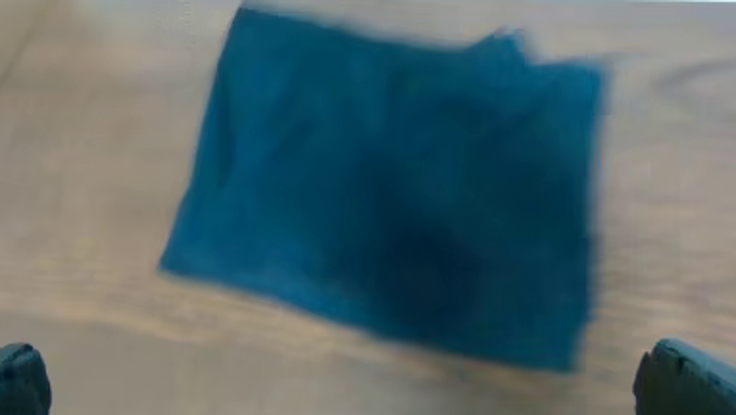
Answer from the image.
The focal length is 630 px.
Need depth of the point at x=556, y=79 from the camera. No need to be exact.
50 cm.
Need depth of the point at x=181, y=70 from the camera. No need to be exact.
57 cm.
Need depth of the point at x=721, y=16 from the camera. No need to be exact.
53 cm.
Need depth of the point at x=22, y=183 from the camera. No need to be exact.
53 cm.
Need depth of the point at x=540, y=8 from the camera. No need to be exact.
55 cm.
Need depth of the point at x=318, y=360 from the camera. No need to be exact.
43 cm.
